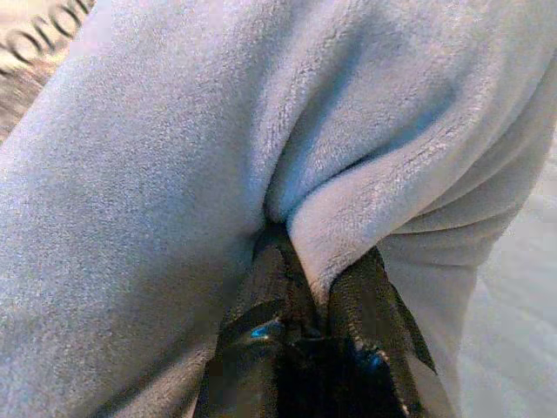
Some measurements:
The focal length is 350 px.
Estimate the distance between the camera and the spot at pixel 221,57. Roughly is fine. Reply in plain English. Estimated at 3 in.
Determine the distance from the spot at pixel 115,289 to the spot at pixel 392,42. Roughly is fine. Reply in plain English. Somewhere around 3 in.
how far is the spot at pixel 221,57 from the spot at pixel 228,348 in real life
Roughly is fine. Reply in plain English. About 2 in.
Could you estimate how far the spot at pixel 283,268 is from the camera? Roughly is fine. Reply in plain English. It's about 3 in away.
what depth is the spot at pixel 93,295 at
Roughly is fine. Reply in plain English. 3 in, roughly.
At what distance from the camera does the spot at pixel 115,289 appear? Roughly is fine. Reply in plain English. Around 3 in.
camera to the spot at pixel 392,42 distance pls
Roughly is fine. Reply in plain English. 3 in or so.
